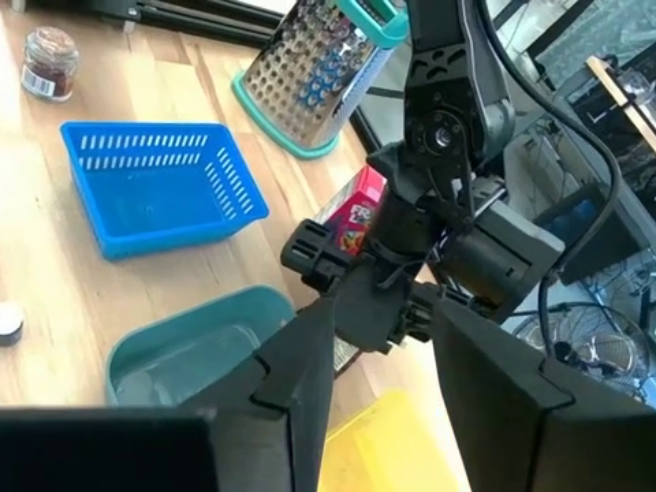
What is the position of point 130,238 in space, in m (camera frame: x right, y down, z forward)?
(-0.150, -0.006, 0.344)

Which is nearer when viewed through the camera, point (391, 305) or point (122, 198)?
point (391, 305)

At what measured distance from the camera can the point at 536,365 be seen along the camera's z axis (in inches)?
2.73

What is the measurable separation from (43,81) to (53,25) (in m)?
0.112

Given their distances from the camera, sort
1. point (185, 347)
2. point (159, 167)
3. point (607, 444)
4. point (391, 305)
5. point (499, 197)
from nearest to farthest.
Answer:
point (607, 444), point (499, 197), point (391, 305), point (185, 347), point (159, 167)

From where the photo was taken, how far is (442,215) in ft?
0.989

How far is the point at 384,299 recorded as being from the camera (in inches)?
13.83

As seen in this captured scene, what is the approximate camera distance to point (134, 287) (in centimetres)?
38.3

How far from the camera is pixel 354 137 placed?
0.689 m

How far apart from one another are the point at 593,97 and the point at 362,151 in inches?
109.48

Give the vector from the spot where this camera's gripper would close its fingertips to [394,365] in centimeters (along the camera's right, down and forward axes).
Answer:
(6.0, 11.7, 38.9)

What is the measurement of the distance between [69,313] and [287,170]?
0.303 m

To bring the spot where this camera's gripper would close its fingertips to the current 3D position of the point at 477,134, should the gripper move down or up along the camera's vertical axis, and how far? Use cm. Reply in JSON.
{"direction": "up", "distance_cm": 8.9}

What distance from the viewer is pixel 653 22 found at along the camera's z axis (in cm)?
365.9

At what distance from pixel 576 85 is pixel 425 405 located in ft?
9.920

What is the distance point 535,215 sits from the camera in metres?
2.970

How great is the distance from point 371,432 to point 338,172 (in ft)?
1.120

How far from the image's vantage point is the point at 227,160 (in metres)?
0.456

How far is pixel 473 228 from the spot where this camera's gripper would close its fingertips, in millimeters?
206

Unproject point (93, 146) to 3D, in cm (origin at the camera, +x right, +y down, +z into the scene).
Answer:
(-20.1, -8.5, 38.7)

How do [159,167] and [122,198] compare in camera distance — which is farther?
[159,167]

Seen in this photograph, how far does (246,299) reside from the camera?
0.383 metres

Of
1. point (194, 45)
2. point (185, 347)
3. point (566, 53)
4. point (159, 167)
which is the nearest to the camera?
point (185, 347)

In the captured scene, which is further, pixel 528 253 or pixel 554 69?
pixel 554 69

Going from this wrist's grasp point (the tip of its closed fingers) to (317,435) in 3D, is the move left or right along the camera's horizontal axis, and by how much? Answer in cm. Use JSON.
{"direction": "left", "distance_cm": 1.7}

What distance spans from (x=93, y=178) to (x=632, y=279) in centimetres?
375.7

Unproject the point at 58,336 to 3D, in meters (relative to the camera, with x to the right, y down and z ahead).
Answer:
(-0.199, 0.067, 0.334)
